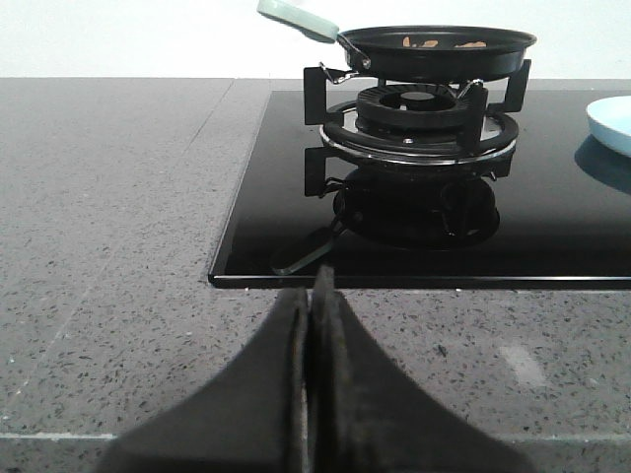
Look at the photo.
| sensor-to-point at (x=437, y=170) distance | 37.2 cm |
| which nearer the point at (x=439, y=39) or the point at (x=159, y=16) | The point at (x=439, y=39) |
| which nearer the point at (x=390, y=18) or the point at (x=385, y=54) | The point at (x=385, y=54) |
| estimated depth of the point at (x=82, y=343) | 21.0 cm |
| the point at (x=190, y=276) depth (from camera) | 25.4 cm |
